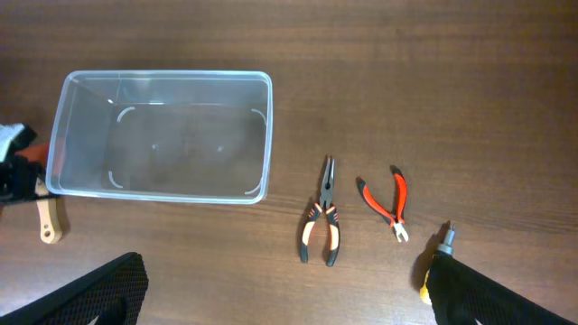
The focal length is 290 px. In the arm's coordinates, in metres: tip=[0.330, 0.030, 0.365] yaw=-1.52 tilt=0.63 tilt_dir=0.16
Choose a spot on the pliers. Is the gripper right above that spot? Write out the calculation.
Pliers: pixel (323, 206)
Going straight down, the gripper lands at: (304, 232)
Error right in the image ~ 0.030 m
Error up in the image ~ 0.041 m
Image right, in the arm's axes = (cos(yaw), sin(yaw)) = (cos(-1.52), sin(-1.52)) = (0.051, -0.999)
Image up, in the arm's axes = (-sin(yaw), cos(yaw)) = (0.999, 0.051)
Move = error right * image right + error up * image up = 0.030 * (0.051, -0.999) + 0.041 * (0.999, 0.051) = (0.042, -0.028) m
Goal = tip + move = (0.330, 0.030) + (0.042, -0.028) = (0.372, 0.002) m
Distance to move = sqrt(0.042**2 + (-0.028)**2) = 0.050 m
Lined up (within 0.02 m)? 0.050 >= 0.02, so no
